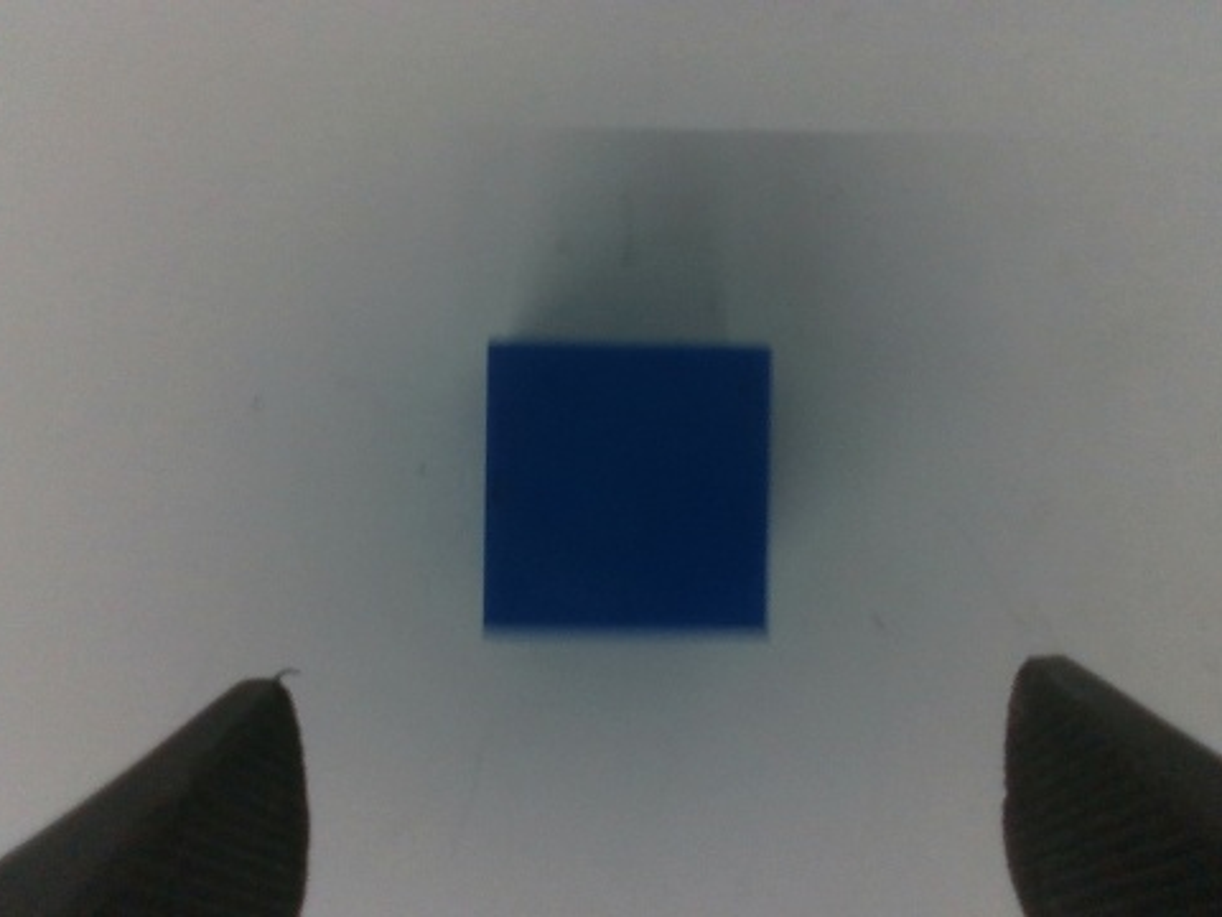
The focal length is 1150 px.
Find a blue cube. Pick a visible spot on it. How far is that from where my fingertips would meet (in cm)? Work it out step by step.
Where the fingertips would meet: at (664, 741), depth: about 11.9 cm
Blue cube: at (625, 421), depth: about 20.6 cm
Forward = object depth - fingertip depth = 20.6 - 11.9 = 8.7 cm
Right of the fingertips: about -0.4 cm
Down from the fingertips: about -3.6 cm
Total distance = sqrt(forward^2 + right^2 + down^2) = sqrt(8.7^2 + (-0.4)^2 + (-3.6)^2) = 9.4 cm
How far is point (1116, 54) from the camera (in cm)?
25.9
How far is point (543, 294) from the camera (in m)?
0.256
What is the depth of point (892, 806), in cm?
26.4
